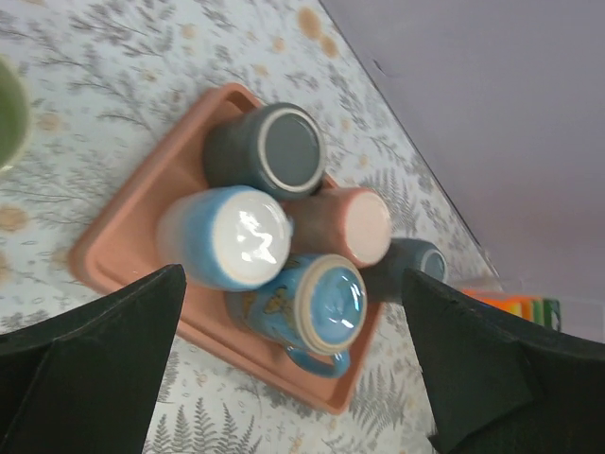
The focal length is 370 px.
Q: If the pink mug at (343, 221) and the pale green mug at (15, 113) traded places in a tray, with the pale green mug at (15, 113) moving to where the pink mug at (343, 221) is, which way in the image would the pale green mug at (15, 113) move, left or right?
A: right
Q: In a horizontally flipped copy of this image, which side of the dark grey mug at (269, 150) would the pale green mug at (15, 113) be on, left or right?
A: right
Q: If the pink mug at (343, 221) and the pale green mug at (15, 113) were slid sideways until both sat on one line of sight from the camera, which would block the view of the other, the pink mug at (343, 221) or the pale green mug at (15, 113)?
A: the pale green mug
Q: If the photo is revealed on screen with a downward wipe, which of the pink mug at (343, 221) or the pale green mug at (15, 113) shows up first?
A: the pale green mug
